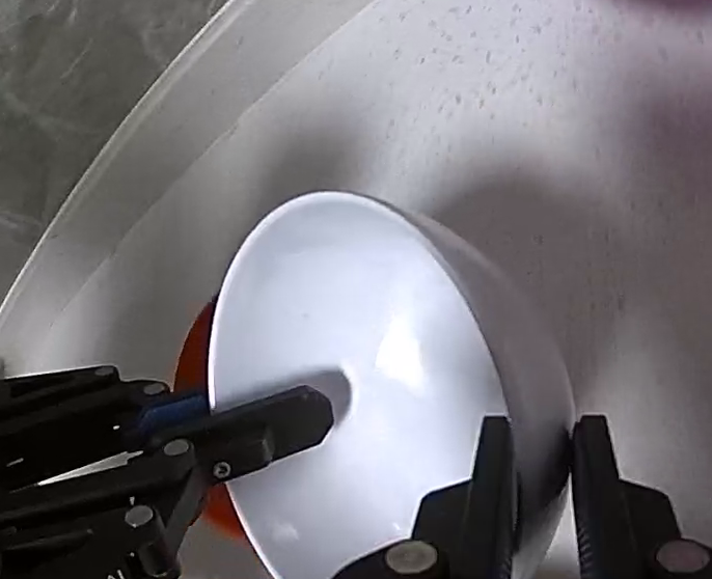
Is the distance from the camera to pixel column 45, row 62 smaller than the distance from the camera to the white bowl at pixel column 371, row 342? Return a boolean. -> False
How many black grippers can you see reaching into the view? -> Two grippers
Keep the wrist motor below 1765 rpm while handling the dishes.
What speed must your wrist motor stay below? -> 1765 rpm
Pixel column 679, row 477 is how far from the camera? Report lengths in inches. -> 6.9
Need to know the nearer one: pixel column 204, row 177 or pixel column 286, row 445. -> pixel column 286, row 445
depth check: pixel column 146, row 558 beyond pixel column 626, row 550? Return a boolean. -> True
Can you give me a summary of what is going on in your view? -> A glossy white bowl is tilted inside a large pale basin, with black gripper jaws on either side of its right-hand wall. Another black gripper reaches in from the left, and something orange-red shows behind the bowl. A grey surface is visible outside the basin at the top left.
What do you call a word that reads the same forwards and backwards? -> A palindrome
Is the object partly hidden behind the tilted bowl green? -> No, the partly hidden object there is orange-red.
